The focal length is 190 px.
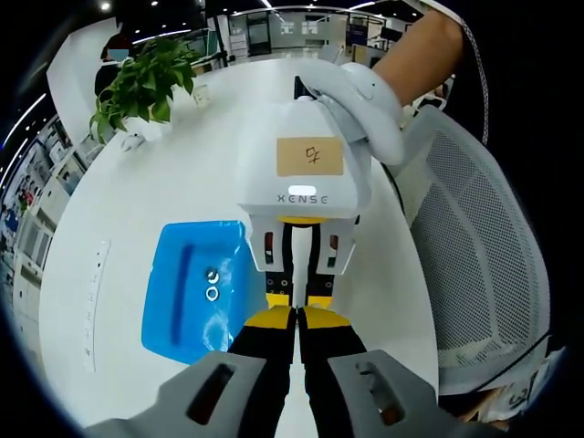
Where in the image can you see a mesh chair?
[483,264]

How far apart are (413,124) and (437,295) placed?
29.3 cm

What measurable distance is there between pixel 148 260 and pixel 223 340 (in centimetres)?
18.5

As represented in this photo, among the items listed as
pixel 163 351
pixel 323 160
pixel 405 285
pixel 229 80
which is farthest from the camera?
pixel 229 80

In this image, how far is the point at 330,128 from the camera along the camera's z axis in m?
0.069

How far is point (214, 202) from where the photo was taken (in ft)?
1.007

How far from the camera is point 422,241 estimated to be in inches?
11.10

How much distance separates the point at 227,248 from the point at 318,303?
151 mm

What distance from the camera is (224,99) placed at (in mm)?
603

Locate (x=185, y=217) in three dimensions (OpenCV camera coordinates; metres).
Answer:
(-0.188, -0.004, 0.291)

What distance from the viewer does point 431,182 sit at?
0.273 metres

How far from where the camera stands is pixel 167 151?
0.422 metres

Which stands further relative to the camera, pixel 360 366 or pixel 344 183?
pixel 344 183

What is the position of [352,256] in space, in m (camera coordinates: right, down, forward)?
(0.075, 0.049, 0.244)

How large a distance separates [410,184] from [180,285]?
1.369 feet

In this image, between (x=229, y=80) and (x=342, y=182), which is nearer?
(x=342, y=182)

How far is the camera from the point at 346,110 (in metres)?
0.072

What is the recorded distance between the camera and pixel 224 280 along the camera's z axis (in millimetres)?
228
